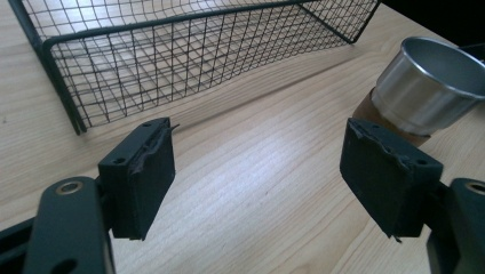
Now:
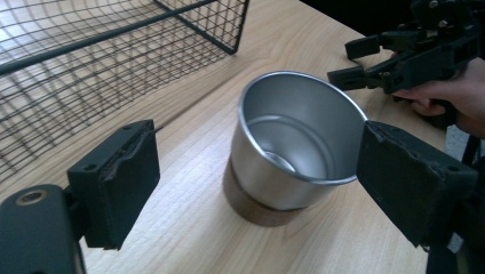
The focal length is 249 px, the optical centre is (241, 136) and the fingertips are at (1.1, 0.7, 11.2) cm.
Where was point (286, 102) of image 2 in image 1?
[427, 61]
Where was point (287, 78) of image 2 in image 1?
[429, 45]
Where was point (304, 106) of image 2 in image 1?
[440, 66]
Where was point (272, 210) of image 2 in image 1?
[401, 132]
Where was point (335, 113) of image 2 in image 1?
[463, 74]
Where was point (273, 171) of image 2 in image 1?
[427, 85]
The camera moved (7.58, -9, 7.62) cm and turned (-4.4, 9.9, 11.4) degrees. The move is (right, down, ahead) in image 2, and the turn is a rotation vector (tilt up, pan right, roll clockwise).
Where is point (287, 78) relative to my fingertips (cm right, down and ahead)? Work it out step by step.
Match in image 1: (429, 45)
Lens distortion: small
With the camera's turn undone = (429, 45) rotated by (4.4, -9.9, -11.4) degrees = (353, 4)
Disparity in y = 4 - 78 = -74 px
Pixels from centre = 4 - 136 = -132 px
Depth = (focal length * move down - pixels from centre * move ahead) / disparity = (249 * (-9) - (-132) * 7.62) / (-74) = (-2241 - (-1005.84)) / (-74) = -1235.16 / (-74) = 16.7 cm
Right of the camera = (x - centre x) * depth / focal length = (287 - 241) * 16.7 / 249 = 3.1 cm
Down from the camera = (y - centre y) * depth / focal length = (78 - 136) * 16.7 / 249 = -3.9 cm
Offset = (right, down, depth) - fingertips = (3.1, -3.9, 16.7) - (1.1, 0.7, 11.2) = (2.0, -4.6, 5.5) cm
Is that point where the fingertips would close? no
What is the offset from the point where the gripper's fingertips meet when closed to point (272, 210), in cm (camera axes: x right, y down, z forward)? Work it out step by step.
Match in image 1: (401, 132)
Lens distortion: small
With the camera's turn undone = (401, 132) rotated by (4.4, -9.9, -11.4) degrees = (342, 89)
Disparity in y = 89 - 210 = -121 px
Pixels from centre = 89 - 136 = -47 px
Depth = (focal length * move down - pixels from centre * move ahead) / disparity = (249 * (-9) - (-47) * 7.62) / (-121) = (-2241 - (-358.14)) / (-121) = -1882.86 / (-121) = 15.6 cm
Right of the camera = (x - centre x) * depth / focal length = (272 - 241) * 15.6 / 249 = 1.9 cm
Down from the camera = (y - centre y) * depth / focal length = (210 - 136) * 15.6 / 249 = 4.6 cm
Offset = (right, down, depth) - fingertips = (1.9, 4.6, 15.6) - (1.1, 0.7, 11.2) = (0.8, 3.9, 4.4) cm
Is that point where the fingertips would close? no
